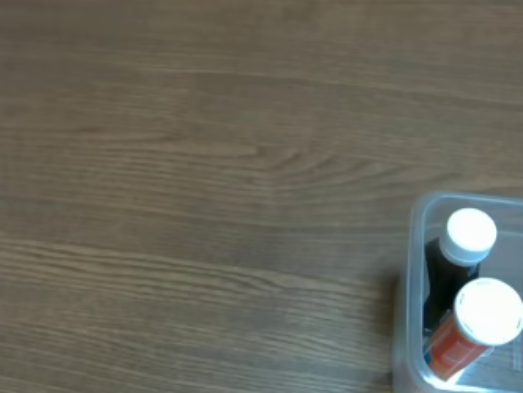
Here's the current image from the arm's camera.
**Question:** i need the depth for the white cap at (x=471, y=232)
(in centimeters) Number only.
**Answer:** 29.8

**Question:** What's the white cap at (x=471, y=232)'s width (centimeters)? Number only.
**Answer:** 2.8

